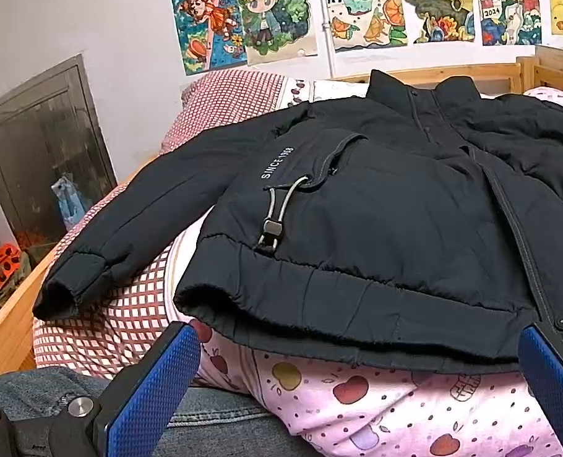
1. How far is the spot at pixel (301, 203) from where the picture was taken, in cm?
23.0 centimeters
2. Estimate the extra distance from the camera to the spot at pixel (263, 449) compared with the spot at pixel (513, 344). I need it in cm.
7.9 centimeters
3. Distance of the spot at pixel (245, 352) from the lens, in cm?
22.9 centimeters
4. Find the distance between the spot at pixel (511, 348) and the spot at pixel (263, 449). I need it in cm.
18.8 centimeters
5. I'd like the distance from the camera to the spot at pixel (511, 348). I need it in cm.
17.1 centimeters
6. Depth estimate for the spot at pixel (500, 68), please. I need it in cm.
110.3 centimeters
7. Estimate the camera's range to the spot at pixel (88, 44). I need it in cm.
132.8 centimeters
